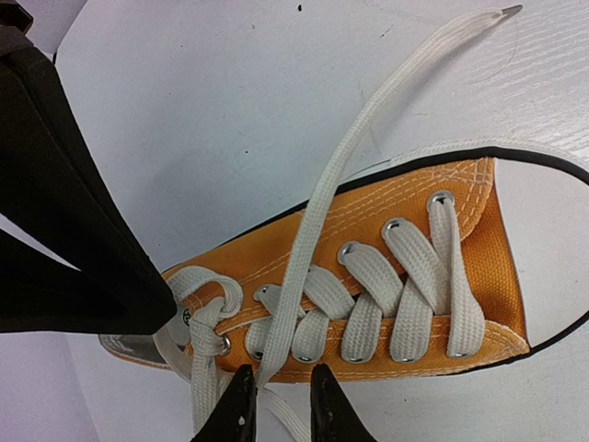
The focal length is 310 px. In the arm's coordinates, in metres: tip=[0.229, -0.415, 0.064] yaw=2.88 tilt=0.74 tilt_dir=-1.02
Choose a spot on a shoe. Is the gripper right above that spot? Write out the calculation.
Shoe: pixel (440, 264)
Spot straight below the gripper: (295, 368)
Offset right in the image ≈ 0.044 m
Offset up in the image ≈ 0.037 m
Image right, in the arm's axes = (cos(yaw), sin(yaw)) = (cos(2.88), sin(2.88)) = (-0.966, 0.259)
Image up, in the arm's axes = (-sin(yaw), cos(yaw)) = (-0.259, -0.966)
Move = offset right × image right + offset up × image up = 0.044 × (-0.966, 0.259) + 0.037 × (-0.259, -0.966) = (-0.052, -0.024) m
Goal = tip + move = (0.229, -0.415) + (-0.052, -0.024) = (0.177, -0.439) m
Length of the move = √((-0.052)² + (-0.024)²) = 0.057 m
Lined up (within 0.02 m)? 0.057 ≥ 0.02, so no
